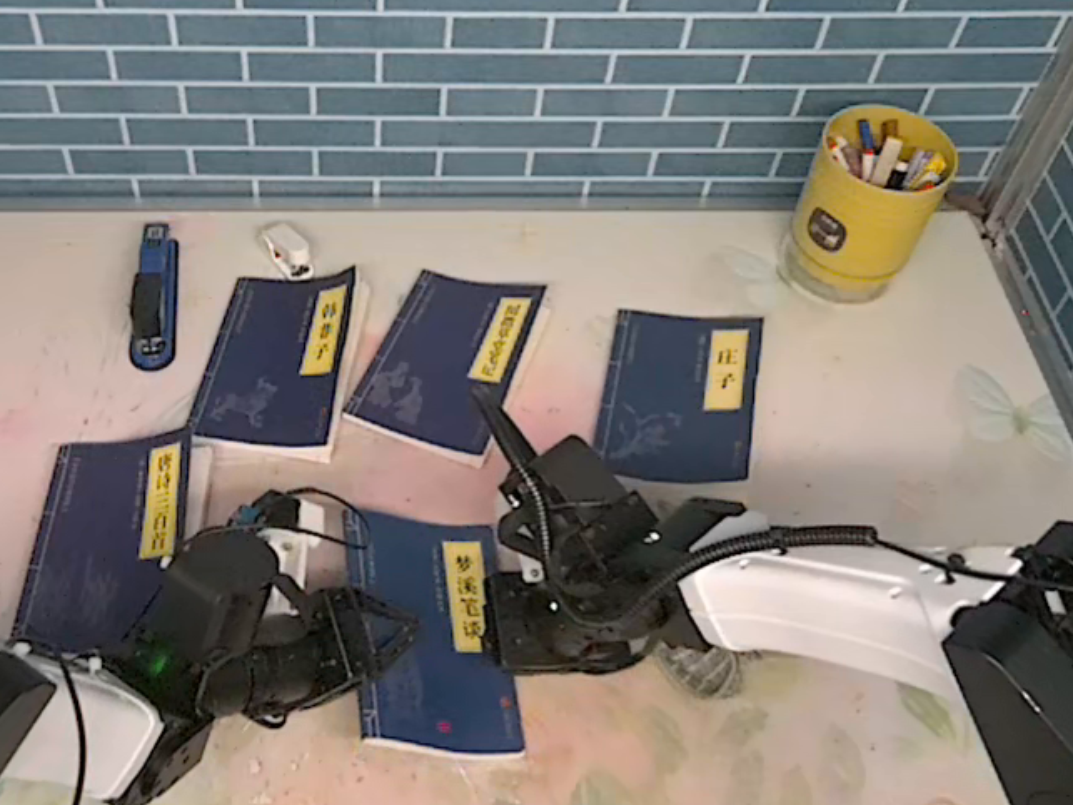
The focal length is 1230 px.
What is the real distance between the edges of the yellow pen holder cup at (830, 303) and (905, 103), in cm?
19.1
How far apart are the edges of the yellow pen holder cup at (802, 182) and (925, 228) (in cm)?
12.2
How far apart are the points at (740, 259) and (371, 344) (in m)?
0.376
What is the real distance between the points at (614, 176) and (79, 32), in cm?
54.3
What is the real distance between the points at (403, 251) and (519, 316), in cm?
15.2
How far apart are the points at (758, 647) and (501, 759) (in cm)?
30.0
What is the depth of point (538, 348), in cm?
111.2
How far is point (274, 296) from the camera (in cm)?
114.7
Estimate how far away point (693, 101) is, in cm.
117.3
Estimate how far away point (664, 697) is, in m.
0.912
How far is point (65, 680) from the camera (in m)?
0.578
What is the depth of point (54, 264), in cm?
119.0
